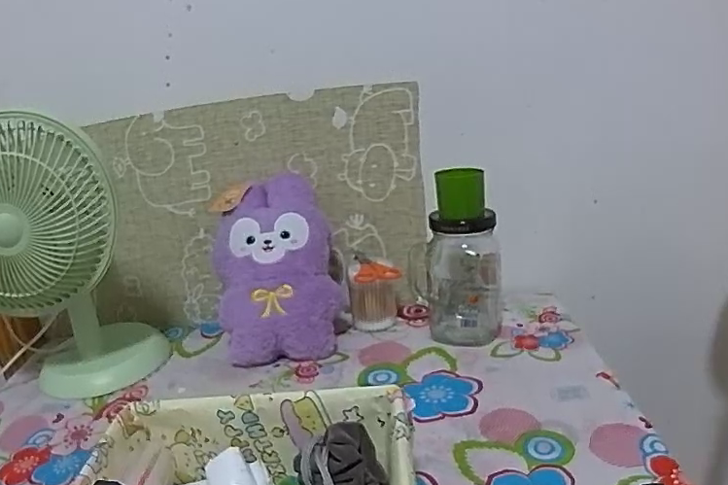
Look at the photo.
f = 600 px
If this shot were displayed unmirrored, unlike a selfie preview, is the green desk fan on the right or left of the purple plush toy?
Left

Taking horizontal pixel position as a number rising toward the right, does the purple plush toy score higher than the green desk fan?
Yes

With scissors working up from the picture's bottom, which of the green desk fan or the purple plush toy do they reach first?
The purple plush toy

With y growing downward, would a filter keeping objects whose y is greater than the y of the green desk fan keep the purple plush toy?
Yes

